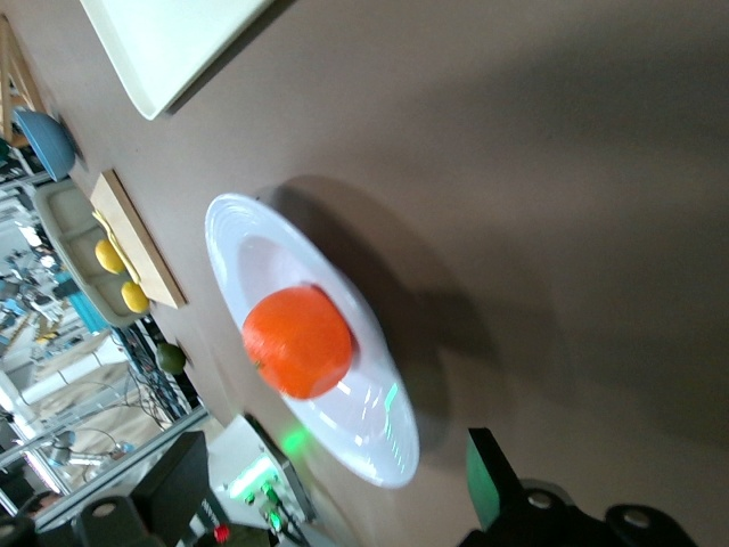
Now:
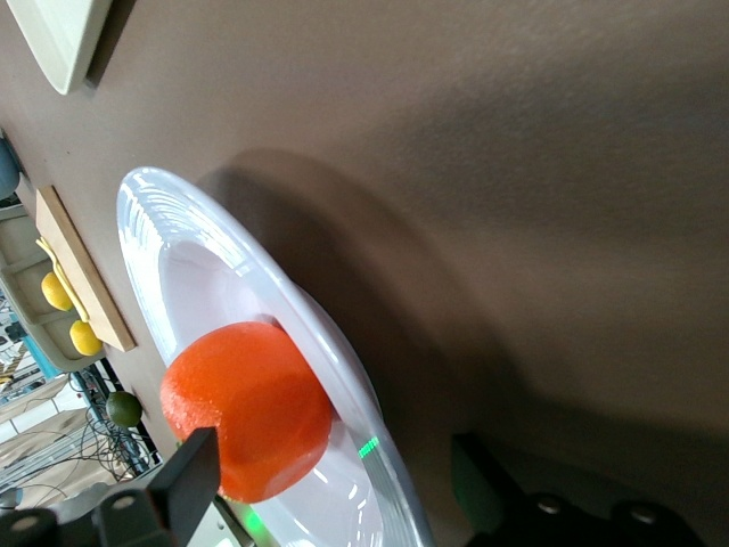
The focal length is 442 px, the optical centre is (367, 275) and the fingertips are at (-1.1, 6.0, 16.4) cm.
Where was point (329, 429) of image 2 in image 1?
[352, 356]
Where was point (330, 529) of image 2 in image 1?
[351, 422]
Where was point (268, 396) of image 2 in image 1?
[313, 332]
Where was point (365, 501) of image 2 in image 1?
[375, 403]
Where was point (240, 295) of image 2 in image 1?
[287, 268]
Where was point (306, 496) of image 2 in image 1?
[335, 402]
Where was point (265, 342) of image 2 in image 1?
[310, 298]
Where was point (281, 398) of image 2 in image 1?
[321, 333]
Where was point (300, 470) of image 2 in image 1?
[331, 376]
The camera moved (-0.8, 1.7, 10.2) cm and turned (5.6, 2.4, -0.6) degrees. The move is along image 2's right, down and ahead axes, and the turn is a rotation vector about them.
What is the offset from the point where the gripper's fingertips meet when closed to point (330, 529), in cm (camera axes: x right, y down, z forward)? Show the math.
In image 1: (351, 422)
Lens distortion: small
Corrected for the turn = (351, 422) rotated by (-5.6, -2.4, 0.6) degrees = (330, 472)
Parallax in y = 472 − 529 = -57 px
Pixels from centre = 472 − 275 = 197 px
Depth = (focal length × move down − pixels from centre × move ahead) ÷ parallax = (442 × 1.7 − 197 × 10.2) ÷ (-57) = (751.4 − 2009.4) ÷ (-57) = -1258 ÷ (-57) = 22.1 cm
Right of the camera = (x − centre x) × depth ÷ focal length = (330 − 367) × 22.1 ÷ 442 = -1.9 cm
Down from the camera = (y − centre y) × depth ÷ focal length = (529 − 275) × 22.1 ÷ 442 = 12.7 cm
Offset = (right, down, depth) − fingertips = (-1.9, 12.7, 22.1) − (-1.1, 6.0, 16.4) = (-0.8, 6.7, 5.7) cm
Would closing now pinch that exact spot? no
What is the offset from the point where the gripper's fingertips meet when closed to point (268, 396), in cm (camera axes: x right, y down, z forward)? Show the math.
In image 1: (313, 332)
Lens distortion: small
Corrected for the turn = (313, 332) rotated by (-5.6, -2.4, 0.6) degrees = (292, 376)
Parallax in x = 292 − 268 = 24 px
Pixels from centre = 292 − 367 = -75 px
Depth = (focal length × move right − pixels from centre × move ahead) ÷ parallax = (442 × (-0.8) − (-75) × 10.2) ÷ 24 = (-353.6 − (-765)) ÷ 24 = 411.4 ÷ 24 = 17.1 cm
Right of the camera = (x − centre x) × depth ÷ focal length = (268 − 367) × 17.1 ÷ 442 = -3.8 cm
Down from the camera = (y − centre y) × depth ÷ focal length = (396 − 275) × 17.1 ÷ 442 = 4.7 cm
Offset = (right, down, depth) − fingertips = (-3.8, 4.7, 17.1) − (-1.1, 6.0, 16.4) = (-2.7, -1.3, 0.7) cm
Would closing now pinch that exact spot? maybe
